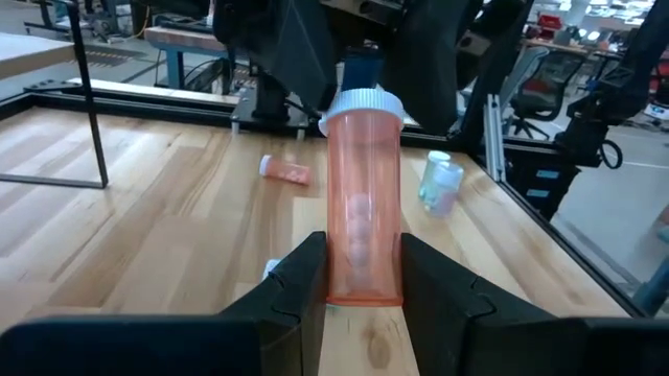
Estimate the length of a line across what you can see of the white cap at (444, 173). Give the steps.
Real size ~ 3.1 cm
Opposite edges: (434, 172), (462, 176)
Size in pixels = sqrt((462 - 434)**2 + (176 - 172)**2) = 28 px
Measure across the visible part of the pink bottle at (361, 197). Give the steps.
Real size ~ 2.2 cm
Opposite edges: (328, 197), (399, 197)
Size in pixels = 399 - 328 = 71 px
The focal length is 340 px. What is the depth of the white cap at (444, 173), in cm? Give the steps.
Distance = focal length * real size / size in pixels = 340 * 3.1 / 28 = 37.6 cm
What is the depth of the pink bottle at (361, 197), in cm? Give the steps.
Distance = focal length * real size / size in pixels = 340 * 2.2 / 71 = 10.5 cm
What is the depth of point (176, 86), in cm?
147.2
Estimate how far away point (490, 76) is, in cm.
54.9
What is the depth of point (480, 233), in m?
0.391
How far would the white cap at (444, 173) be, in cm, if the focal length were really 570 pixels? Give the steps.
Distance = focal length * real size / size in pixels = 570 * 3.1 / 28 = 63.1 cm
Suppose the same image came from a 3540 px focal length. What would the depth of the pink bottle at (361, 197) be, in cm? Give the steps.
Distance = focal length * real size / size in pixels = 3540 * 2.2 / 71 = 109.7 cm
